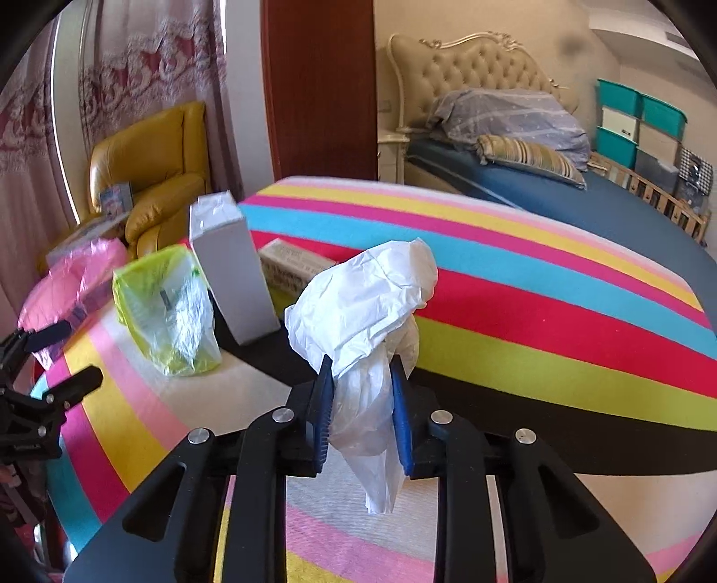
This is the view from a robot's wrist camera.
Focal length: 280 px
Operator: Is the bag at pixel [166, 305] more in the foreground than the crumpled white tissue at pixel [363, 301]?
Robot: no
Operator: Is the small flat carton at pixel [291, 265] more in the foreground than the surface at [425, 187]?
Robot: yes
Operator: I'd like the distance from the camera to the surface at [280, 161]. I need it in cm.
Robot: about 60.0 centimetres
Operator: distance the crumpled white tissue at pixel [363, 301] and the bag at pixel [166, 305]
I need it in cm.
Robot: about 13.8 centimetres
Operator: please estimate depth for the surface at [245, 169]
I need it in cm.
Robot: about 132.8 centimetres
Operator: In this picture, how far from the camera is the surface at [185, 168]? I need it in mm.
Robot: about 1106 millimetres
